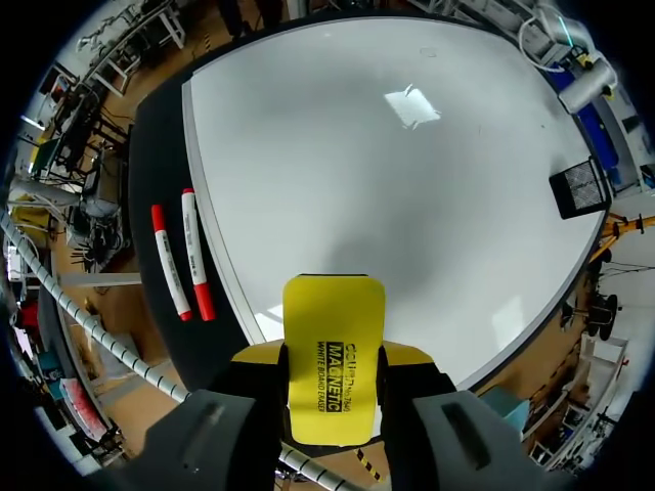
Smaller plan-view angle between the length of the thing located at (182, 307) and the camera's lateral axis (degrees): 65°
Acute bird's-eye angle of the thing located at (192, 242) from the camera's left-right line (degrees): 75°
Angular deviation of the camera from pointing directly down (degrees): 6°
